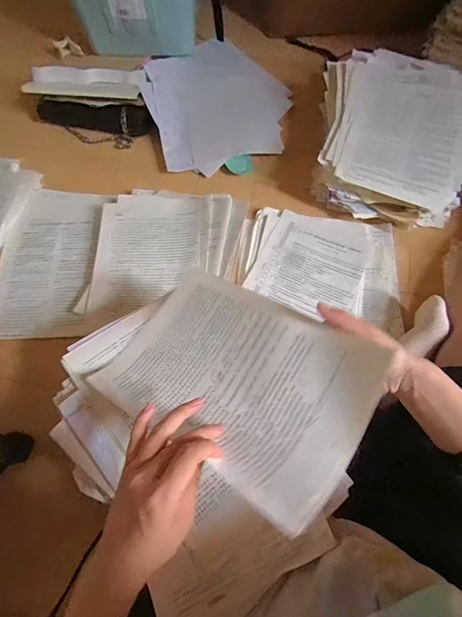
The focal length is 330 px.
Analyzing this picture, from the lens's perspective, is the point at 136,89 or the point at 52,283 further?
the point at 136,89

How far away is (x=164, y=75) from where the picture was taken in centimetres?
75.7

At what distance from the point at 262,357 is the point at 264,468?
11.0 cm

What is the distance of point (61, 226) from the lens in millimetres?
674

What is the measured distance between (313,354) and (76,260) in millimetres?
518

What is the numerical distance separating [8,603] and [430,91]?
108.4 centimetres

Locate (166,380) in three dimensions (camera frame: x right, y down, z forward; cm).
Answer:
(-7.2, 8.0, 37.2)

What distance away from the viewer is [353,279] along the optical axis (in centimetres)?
61.2

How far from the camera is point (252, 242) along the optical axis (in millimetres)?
643

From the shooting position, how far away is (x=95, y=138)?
0.753 m

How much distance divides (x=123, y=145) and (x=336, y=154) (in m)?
0.465

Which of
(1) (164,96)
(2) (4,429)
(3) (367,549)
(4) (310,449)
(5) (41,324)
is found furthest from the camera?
(1) (164,96)

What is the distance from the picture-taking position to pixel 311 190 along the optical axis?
2.264 ft

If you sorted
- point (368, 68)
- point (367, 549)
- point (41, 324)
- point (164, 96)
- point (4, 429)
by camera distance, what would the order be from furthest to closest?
point (164, 96) → point (368, 68) → point (41, 324) → point (4, 429) → point (367, 549)

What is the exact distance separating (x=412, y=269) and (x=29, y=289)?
724 mm

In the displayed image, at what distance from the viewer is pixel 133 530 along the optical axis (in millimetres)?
248

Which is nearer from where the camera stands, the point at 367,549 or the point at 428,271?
the point at 367,549

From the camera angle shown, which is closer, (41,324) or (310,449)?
(310,449)

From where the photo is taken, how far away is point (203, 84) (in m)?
0.775

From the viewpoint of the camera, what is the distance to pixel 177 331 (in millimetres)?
406

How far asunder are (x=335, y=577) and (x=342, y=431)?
15.4cm

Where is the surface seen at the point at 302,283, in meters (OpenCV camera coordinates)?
(0.132, -0.046, 0.617)

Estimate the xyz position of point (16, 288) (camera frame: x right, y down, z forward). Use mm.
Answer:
(-404, -37, 626)
